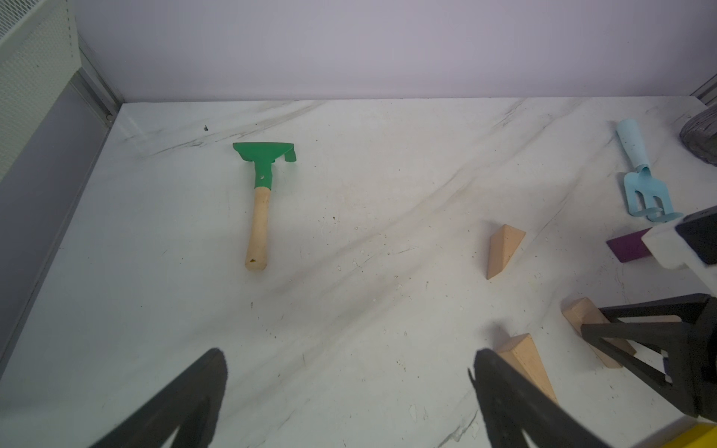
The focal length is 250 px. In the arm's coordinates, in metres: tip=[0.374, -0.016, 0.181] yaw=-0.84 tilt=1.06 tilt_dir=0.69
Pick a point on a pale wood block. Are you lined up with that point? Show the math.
Pale wood block: pixel (581, 313)
Where the gripper would land if lowered straight down: (339, 385)
Gap right in the picture ≈ 0.254 m
Gap up in the picture ≈ 0.060 m
Picture right, in the arm's axes = (cos(yaw), sin(yaw)) = (cos(-0.84), sin(-0.84)) = (0.667, -0.745)
Picture up, in the arm's axes = (-sin(yaw), cos(yaw)) = (0.745, 0.667)
Move = gap right × picture right + gap up × picture up = 0.254 × (0.667, -0.745) + 0.060 × (0.745, 0.667) = (0.214, -0.149) m
Goal = tip + move = (0.374, -0.016) + (0.214, -0.149) = (0.588, -0.165) m
Length of the move = √(0.214² + (-0.149)²) = 0.261 m
Lined up (within 0.02 m)? 0.261 ≥ 0.02, so no
